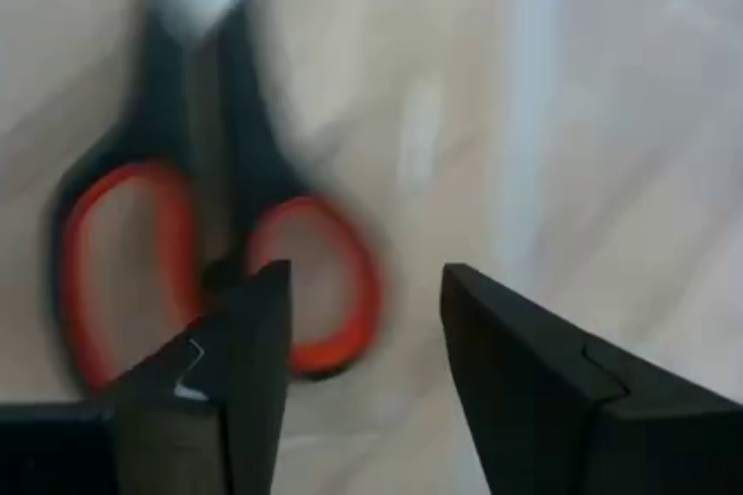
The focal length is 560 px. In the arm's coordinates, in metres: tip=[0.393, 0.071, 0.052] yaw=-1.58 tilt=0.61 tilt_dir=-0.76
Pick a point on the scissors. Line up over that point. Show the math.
Scissors: at (141, 155)
Where the gripper would land: (302, 275)
Offset right in the image ≈ -0.039 m
Offset up in the image ≈ 0.028 m
Image right, in the arm's axes = (cos(yaw), sin(yaw)) = (cos(-1.58), sin(-1.58)) = (-0.009, -1.000)
Image up, in the arm's axes = (-sin(yaw), cos(yaw)) = (1.000, -0.009)
Move = offset right · image right + offset up · image up = -0.039 · (-0.009, -1.000) + 0.028 · (1.000, -0.009) = (0.028, 0.039) m
Goal = tip + move = (0.393, 0.071) + (0.028, 0.039) = (0.421, 0.110) m
Distance to move = √(0.028² + 0.039²) = 0.048 m
Lined up to begin with (within 0.02 m)? 0.048 ≥ 0.02, so no
